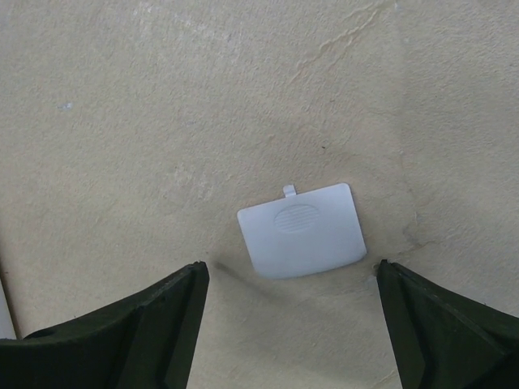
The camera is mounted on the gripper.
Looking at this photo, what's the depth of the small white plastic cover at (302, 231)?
Looks like 0.147 m.
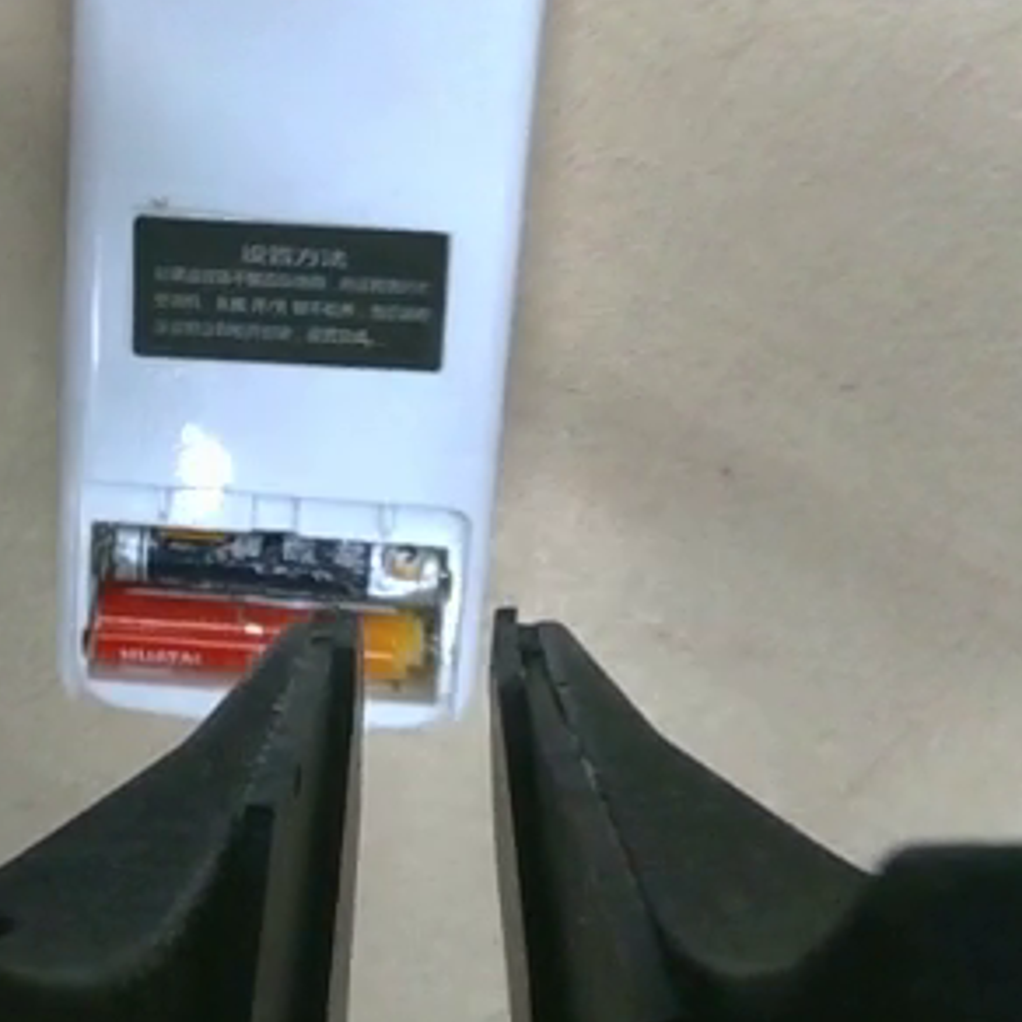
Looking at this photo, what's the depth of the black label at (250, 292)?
Looks like 0.180 m.
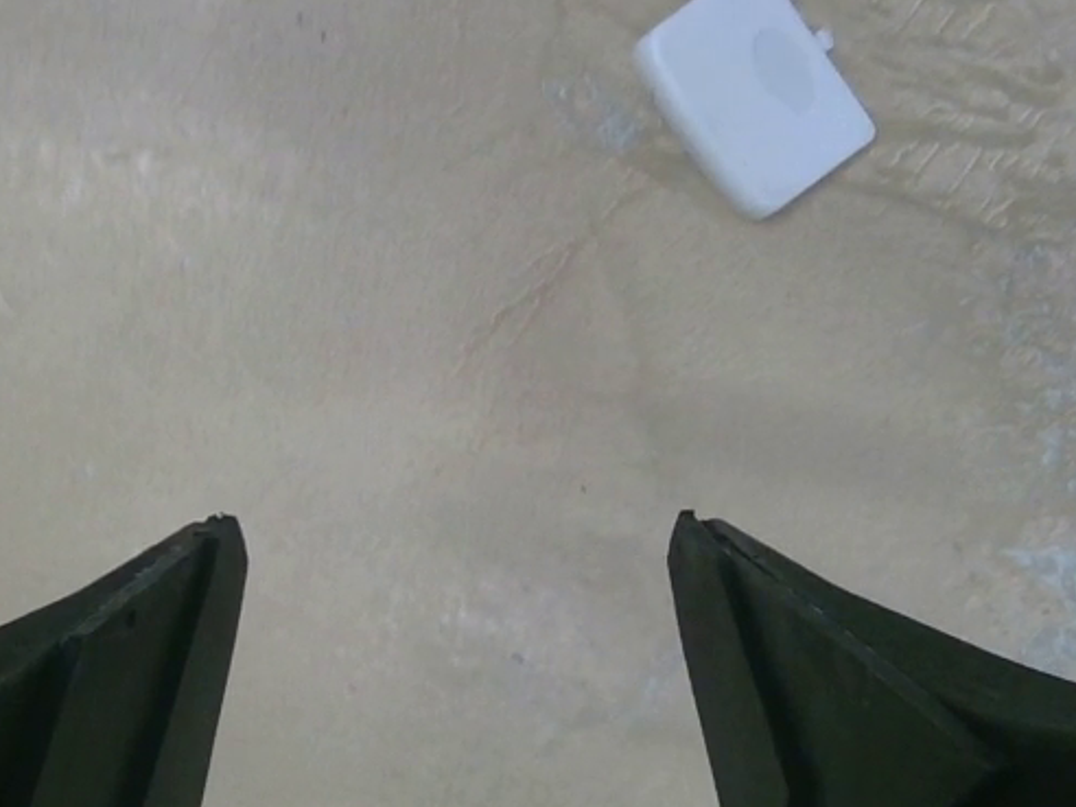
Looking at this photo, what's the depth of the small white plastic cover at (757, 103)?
Looks like 0.210 m.
